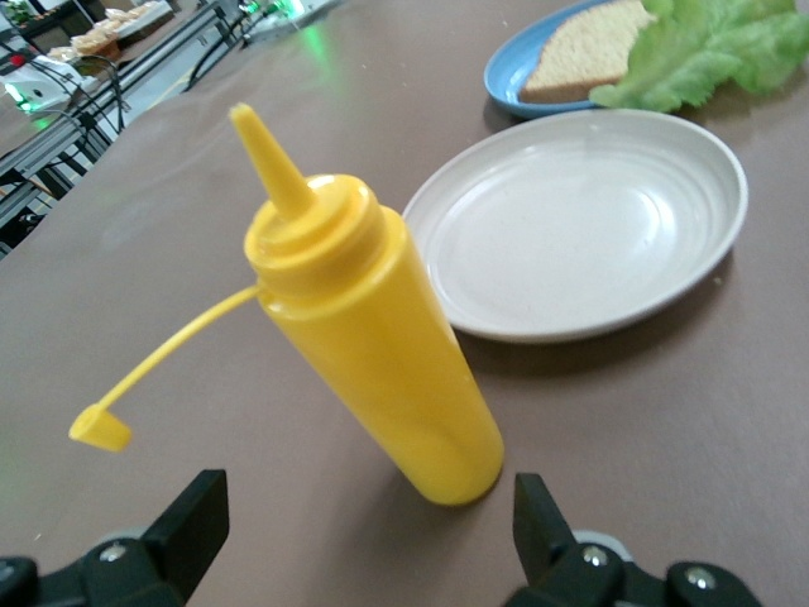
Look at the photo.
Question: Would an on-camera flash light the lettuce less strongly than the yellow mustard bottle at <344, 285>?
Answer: yes

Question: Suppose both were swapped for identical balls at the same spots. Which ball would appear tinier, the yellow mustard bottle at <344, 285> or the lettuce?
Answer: the lettuce

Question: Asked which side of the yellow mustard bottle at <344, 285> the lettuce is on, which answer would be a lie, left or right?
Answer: left

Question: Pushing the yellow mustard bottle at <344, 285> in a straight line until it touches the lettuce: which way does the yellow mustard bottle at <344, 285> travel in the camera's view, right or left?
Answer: right

